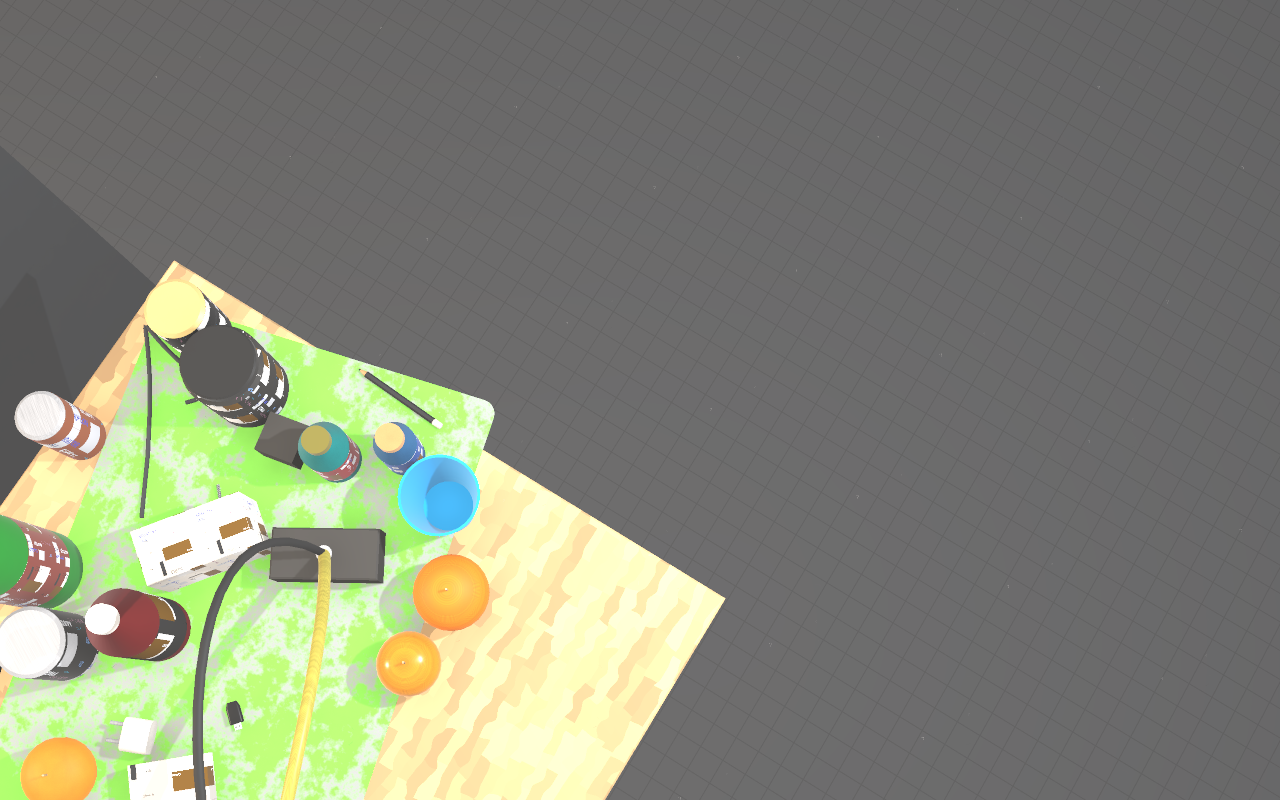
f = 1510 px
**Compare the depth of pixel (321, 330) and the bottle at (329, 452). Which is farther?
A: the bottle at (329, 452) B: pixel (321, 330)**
B

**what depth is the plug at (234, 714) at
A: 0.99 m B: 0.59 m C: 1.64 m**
C

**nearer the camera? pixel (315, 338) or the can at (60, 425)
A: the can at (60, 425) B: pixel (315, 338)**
A

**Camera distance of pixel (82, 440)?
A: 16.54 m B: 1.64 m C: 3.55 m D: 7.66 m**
B

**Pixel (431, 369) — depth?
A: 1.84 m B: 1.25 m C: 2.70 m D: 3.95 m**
C

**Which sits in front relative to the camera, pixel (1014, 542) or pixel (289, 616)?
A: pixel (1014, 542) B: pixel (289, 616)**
B

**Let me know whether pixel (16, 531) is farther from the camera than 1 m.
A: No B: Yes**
B

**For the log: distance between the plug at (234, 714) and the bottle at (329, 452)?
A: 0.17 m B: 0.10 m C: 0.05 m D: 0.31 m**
D

